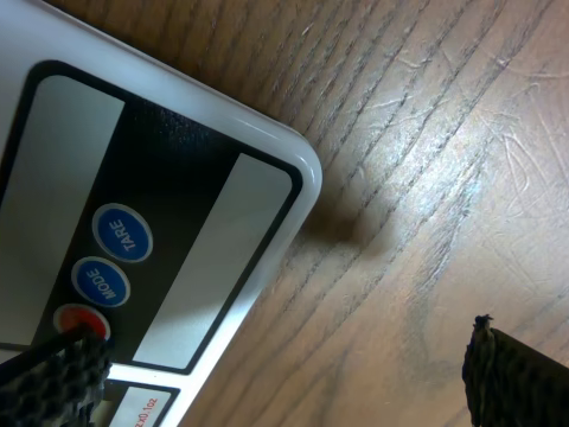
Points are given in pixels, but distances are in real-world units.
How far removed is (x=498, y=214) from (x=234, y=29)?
0.097 metres

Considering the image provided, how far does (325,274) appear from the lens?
0.121m

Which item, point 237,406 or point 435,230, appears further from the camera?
point 237,406

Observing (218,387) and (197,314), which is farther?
(218,387)

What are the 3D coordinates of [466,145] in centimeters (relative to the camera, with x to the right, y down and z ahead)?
(5.2, -1.9, 10.9)

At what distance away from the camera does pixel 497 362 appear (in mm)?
85

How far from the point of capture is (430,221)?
0.389 ft

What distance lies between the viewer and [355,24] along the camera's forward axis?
0.295 ft

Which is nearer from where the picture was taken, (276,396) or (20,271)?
(20,271)

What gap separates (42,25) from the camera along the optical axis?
2.46 inches

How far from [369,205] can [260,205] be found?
3.9 cm

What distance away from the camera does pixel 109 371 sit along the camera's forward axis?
10.1 centimetres

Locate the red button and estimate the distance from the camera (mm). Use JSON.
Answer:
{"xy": [83, 320], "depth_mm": 91}

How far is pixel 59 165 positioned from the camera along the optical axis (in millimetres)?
72

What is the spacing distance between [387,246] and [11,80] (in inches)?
3.98

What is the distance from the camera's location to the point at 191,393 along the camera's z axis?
0.114 metres

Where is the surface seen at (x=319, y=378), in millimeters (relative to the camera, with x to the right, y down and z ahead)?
(13, 61, 142)

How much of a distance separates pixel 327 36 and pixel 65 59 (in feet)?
0.183

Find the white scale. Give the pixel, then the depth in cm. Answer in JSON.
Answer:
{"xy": [49, 131], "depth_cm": 6.9}
